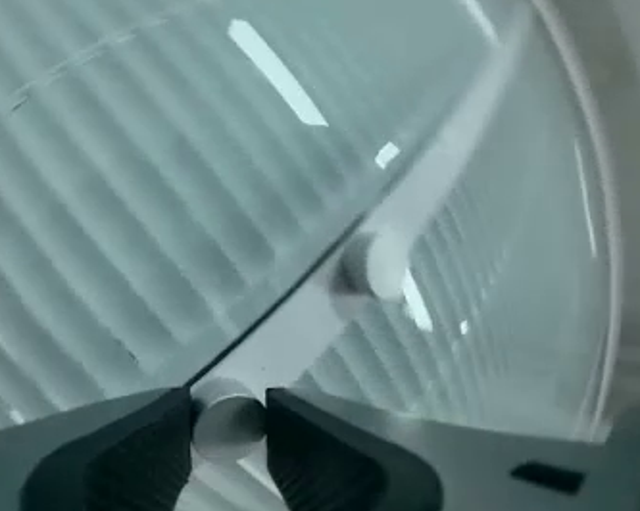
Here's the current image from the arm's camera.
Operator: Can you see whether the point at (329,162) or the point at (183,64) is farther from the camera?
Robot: point at (329,162)
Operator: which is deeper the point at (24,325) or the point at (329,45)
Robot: point at (329,45)
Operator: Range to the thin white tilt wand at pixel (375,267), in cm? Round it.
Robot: 14
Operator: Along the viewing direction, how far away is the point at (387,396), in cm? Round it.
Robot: 21
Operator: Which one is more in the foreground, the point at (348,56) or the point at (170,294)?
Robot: point at (170,294)
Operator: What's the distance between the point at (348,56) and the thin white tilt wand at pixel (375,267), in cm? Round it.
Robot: 16
